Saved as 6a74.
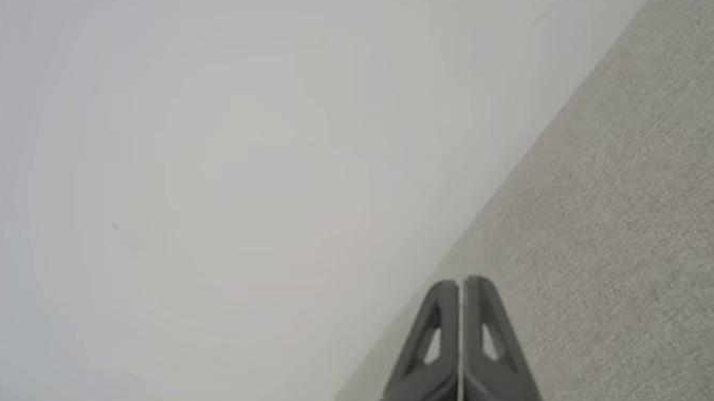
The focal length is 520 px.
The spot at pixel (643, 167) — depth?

25.4 cm.

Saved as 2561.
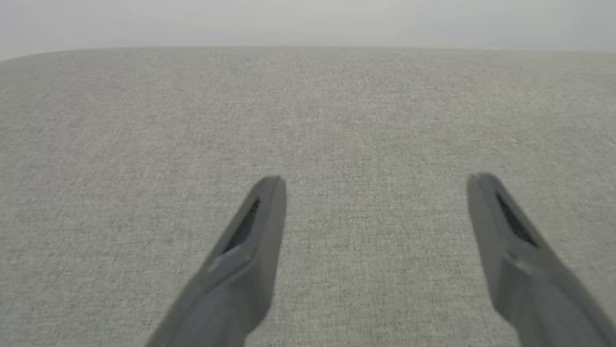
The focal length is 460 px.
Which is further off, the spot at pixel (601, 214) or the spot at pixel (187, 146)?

The spot at pixel (187, 146).

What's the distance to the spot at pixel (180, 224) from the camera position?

24.8 cm.

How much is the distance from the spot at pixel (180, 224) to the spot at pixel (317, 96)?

13.8 cm.

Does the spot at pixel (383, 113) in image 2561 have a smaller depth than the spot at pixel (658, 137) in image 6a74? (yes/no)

No.

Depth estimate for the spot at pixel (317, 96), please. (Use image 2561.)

33.5 cm.

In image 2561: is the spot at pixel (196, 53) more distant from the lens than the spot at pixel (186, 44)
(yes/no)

No.

